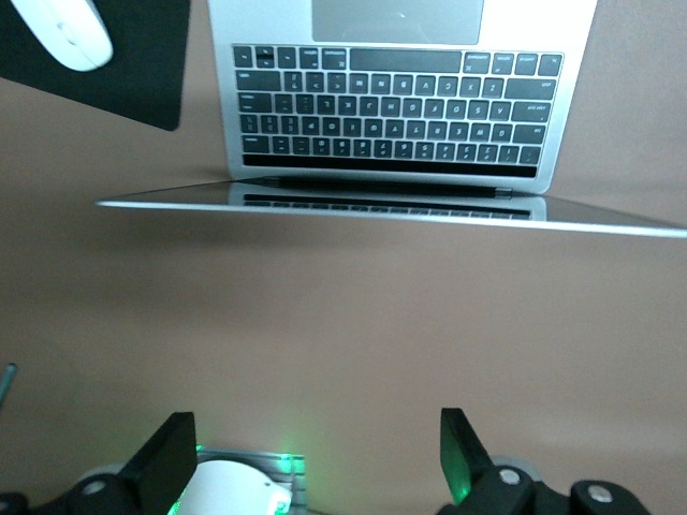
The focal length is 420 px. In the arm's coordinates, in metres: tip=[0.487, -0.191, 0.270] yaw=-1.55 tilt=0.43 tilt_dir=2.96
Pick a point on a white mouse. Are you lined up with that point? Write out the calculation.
White mouse: pixel (68, 27)
Where the gripper would land: (361, 188)
Error right in the picture ≈ -0.240 m
Error up in the picture ≈ 0.141 m
Picture right, in the arm's axes = (cos(yaw), sin(yaw)) = (cos(-1.55), sin(-1.55)) = (0.021, -1.000)
Picture up, in the arm's axes = (-sin(yaw), cos(yaw)) = (1.000, 0.021)
Move = error right × picture right + error up × picture up = -0.240 × (0.021, -1.000) + 0.141 × (1.000, 0.021) = (0.136, 0.243) m
Target = tip + move = (0.487, -0.191) + (0.136, 0.243) = (0.623, 0.052) m
Distance to move = √(0.136² + 0.243²) = 0.278 m
Lined up (within 0.02 m)? 0.278 ≥ 0.02, so no
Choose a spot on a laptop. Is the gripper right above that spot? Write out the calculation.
Laptop: pixel (421, 91)
Where the gripper would land: (361, 188)
Error right in the picture ≈ 0.051 m
Error up in the picture ≈ 0.088 m
Picture right, in the arm's axes = (cos(yaw), sin(yaw)) = (cos(-1.55), sin(-1.55)) = (0.021, -1.000)
Picture up, in the arm's axes = (-sin(yaw), cos(yaw)) = (1.000, 0.021)
Move = error right × picture right + error up × picture up = 0.051 × (0.021, -1.000) + 0.088 × (1.000, 0.021) = (0.089, -0.049) m
Target = tip + move = (0.487, -0.191) + (0.089, -0.049) = (0.576, -0.240) m
Distance to move = √(0.089² + (-0.049)²) = 0.102 m
Lined up (within 0.02 m)? 0.102 ≥ 0.02, so no
